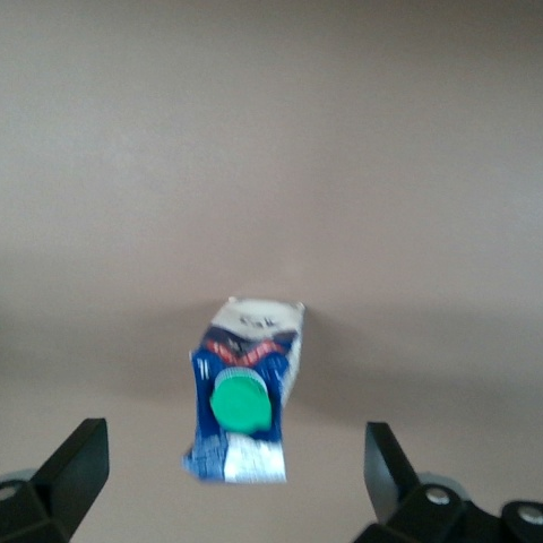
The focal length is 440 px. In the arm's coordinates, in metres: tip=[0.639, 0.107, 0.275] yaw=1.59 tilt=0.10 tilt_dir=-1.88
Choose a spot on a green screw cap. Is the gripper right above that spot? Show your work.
Green screw cap: pixel (240, 398)
Where the gripper would land: (265, 360)
Error right in the picture ≈ -0.012 m
Error up in the picture ≈ -0.016 m
Picture right, in the arm's axes = (cos(yaw), sin(yaw)) = (cos(1.59), sin(1.59)) = (-0.019, 1.000)
Picture up, in the arm's axes = (-sin(yaw), cos(yaw)) = (-1.000, -0.019)
Move = error right * picture right + error up * picture up = -0.012 * (-0.019, 1.000) + (-0.016) * (-1.000, -0.019) = (0.016, -0.012) m
Goal = tip + move = (0.639, 0.107) + (0.016, -0.012) = (0.655, 0.095) m
Length of the move = sqrt(0.016^2 + (-0.012)^2) = 0.02000 m
Lined up (within 0.02 m)? 0.02000 >= 0.02, so no
